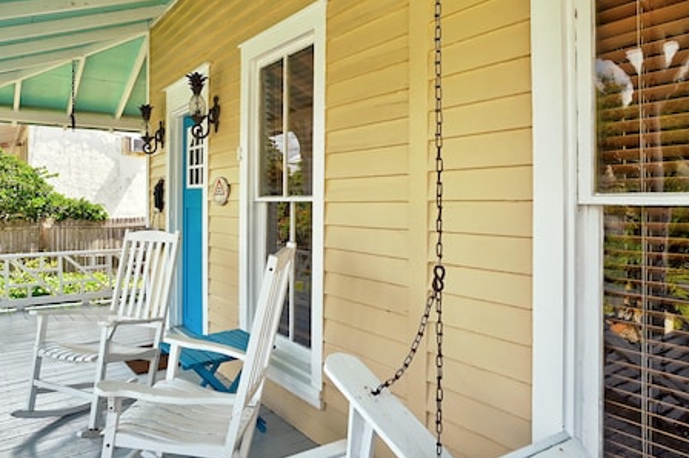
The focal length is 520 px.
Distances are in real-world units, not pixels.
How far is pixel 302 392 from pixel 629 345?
1.72 meters

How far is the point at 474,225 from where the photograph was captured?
5.76 ft

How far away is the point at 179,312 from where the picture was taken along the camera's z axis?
469cm

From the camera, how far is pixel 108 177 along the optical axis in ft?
51.2

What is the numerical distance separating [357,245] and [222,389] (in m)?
1.28

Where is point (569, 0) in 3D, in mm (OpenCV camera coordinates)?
(629, -639, 1410)

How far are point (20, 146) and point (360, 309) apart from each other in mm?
15738

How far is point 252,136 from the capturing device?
3.21 metres

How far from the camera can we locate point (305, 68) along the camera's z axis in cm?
278

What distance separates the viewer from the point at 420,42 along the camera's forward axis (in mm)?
1947

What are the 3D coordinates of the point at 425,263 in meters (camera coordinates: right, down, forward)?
(0.30, 0.13, 1.95)

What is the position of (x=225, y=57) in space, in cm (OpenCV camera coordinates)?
(-84, -120, 355)

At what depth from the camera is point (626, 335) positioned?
4.54 ft

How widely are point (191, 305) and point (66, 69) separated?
3.53 m

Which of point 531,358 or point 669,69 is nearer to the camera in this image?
point 669,69

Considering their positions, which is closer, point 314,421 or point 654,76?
point 654,76

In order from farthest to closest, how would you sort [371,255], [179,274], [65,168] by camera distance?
[65,168] → [179,274] → [371,255]

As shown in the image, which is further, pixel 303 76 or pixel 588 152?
pixel 303 76

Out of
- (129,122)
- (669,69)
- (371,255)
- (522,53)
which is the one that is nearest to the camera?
(669,69)

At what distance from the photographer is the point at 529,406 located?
1588mm

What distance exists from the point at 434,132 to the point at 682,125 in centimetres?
82

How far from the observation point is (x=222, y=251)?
3694 mm

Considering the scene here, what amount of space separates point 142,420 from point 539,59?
1.91 metres
